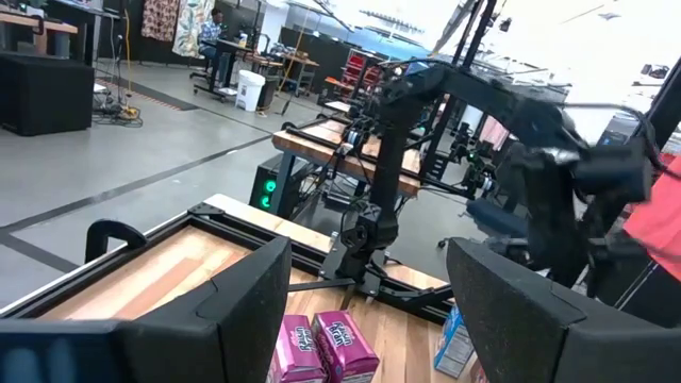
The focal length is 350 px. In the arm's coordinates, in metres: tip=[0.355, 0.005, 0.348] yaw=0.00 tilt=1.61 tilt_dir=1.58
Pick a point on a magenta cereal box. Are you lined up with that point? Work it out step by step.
Magenta cereal box: pixel (348, 355)
Spot straight below the gripper: below the image
Offset right in the image: about 0.053 m
Offset up in the image: about 0.166 m
Image right, in the arm's axes = (cos(yaw), sin(yaw)) = (cos(0.00), sin(0.00)) = (1.000, 0.000)
Image up, in the arm's axes = (-sin(yaw), cos(yaw)) = (0.000, 1.000)
Move = offset right * image right + offset up * image up = 0.053 * (1.000, 0.000) + 0.166 * (0.000, 1.000) = (0.053, 0.166) m
Goal = tip + move = (0.355, 0.005) + (0.053, 0.166) = (0.408, 0.171) m
Distance to move = sqrt(0.053^2 + 0.166^2) = 0.174 m
Lined up (within 0.02 m)? 0.174 >= 0.02, so no
